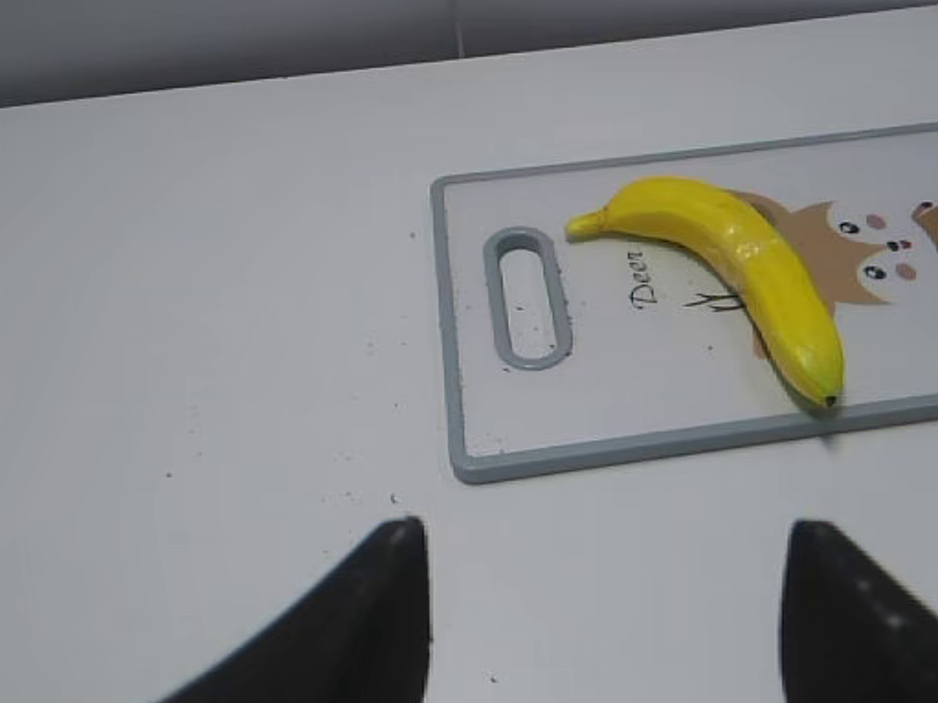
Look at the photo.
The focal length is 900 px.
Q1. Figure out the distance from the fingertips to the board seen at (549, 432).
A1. The straight-line distance between the gripper tips and the board seen at (549, 432) is 315 mm.

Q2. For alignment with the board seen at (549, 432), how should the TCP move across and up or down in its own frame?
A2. Aligning the claw with the board seen at (549, 432) in the gripper's own frame takes 23 mm left and 118 mm down.

